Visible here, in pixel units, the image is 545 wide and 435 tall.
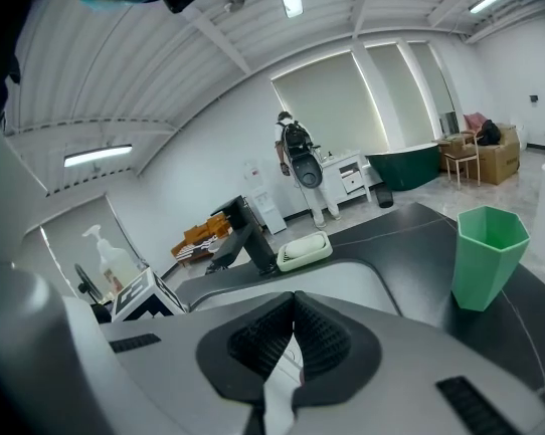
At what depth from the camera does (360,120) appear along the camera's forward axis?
2336 mm

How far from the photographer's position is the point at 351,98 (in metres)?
2.227

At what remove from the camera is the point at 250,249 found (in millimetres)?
372

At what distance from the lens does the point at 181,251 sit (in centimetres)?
373.6

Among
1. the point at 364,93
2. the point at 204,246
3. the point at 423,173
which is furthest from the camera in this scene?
the point at 204,246

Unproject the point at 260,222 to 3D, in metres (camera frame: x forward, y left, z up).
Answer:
(3.472, 0.263, -0.114)

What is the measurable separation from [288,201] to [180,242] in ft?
10.517

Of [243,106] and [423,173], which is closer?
[423,173]

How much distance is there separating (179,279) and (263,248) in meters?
3.854

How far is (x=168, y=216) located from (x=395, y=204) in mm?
5328

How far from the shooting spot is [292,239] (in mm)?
2471

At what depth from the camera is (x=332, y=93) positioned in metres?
2.277

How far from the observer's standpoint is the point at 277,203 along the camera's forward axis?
3244 mm

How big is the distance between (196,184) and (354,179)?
340.4 cm

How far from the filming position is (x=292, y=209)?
3.220 meters

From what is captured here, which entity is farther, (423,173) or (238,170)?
(238,170)

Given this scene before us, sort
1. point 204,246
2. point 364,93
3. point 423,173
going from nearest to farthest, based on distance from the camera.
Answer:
point 423,173 → point 364,93 → point 204,246

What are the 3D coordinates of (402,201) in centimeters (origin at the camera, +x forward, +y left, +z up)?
(175.5, -188.9, 23.7)

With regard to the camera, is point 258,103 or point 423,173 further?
point 258,103

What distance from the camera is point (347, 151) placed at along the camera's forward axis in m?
2.578

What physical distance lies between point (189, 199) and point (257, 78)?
123.84 inches

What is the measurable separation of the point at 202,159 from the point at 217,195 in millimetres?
893

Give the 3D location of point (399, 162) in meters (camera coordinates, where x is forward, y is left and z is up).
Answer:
(1.762, -1.897, 0.851)
